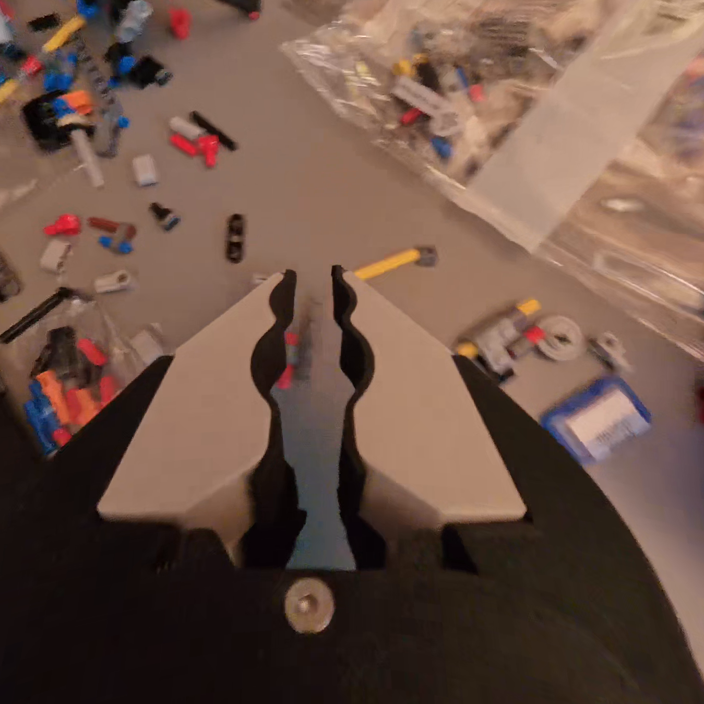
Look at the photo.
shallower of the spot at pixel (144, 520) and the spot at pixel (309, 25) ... the spot at pixel (144, 520)
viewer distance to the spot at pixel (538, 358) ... 184 millimeters
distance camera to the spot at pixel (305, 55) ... 204 millimeters
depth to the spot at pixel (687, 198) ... 179 millimeters
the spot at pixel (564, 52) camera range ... 188 millimeters
